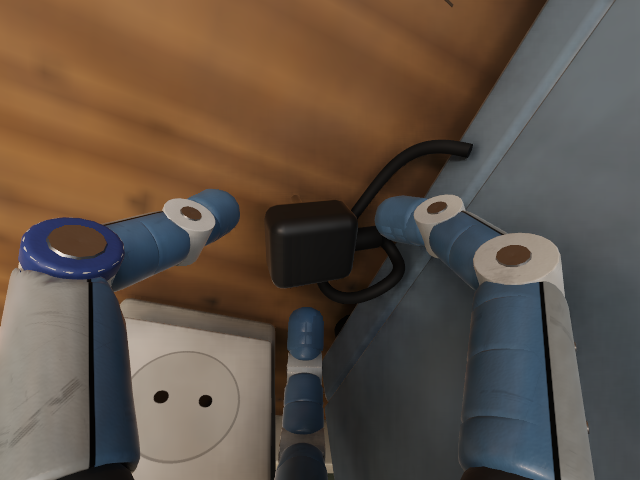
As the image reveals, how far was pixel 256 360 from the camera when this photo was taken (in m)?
0.168

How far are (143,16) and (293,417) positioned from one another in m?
0.168

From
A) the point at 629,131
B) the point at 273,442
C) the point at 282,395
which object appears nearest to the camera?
the point at 629,131

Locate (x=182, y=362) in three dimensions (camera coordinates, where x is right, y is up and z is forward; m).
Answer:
(-0.068, -0.061, 0.150)

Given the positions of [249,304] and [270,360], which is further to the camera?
[249,304]

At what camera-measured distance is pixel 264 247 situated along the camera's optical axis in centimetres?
17.7

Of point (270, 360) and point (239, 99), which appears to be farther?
point (270, 360)

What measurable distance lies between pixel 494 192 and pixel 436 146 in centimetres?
3.4

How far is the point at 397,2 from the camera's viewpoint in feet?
0.400

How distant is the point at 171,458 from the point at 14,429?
0.318 ft

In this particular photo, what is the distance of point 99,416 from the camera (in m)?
0.046

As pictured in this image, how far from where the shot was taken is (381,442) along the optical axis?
0.134 metres

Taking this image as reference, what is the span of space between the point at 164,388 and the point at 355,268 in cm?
12.0

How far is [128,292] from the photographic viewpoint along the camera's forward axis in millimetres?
182

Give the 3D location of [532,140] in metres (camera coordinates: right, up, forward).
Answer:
(0.073, 0.034, 0.104)

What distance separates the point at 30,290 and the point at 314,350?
111 mm

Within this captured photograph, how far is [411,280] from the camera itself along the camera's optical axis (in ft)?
0.483

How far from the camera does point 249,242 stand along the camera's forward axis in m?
0.174

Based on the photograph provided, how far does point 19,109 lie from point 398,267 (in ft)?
0.581

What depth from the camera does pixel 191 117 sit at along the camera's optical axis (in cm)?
13.5

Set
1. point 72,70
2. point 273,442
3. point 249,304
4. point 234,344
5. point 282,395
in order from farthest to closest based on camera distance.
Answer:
point 282,395
point 249,304
point 234,344
point 273,442
point 72,70

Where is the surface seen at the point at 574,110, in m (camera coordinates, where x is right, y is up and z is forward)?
(0.078, 0.040, 0.093)

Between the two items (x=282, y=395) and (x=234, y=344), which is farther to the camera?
(x=282, y=395)
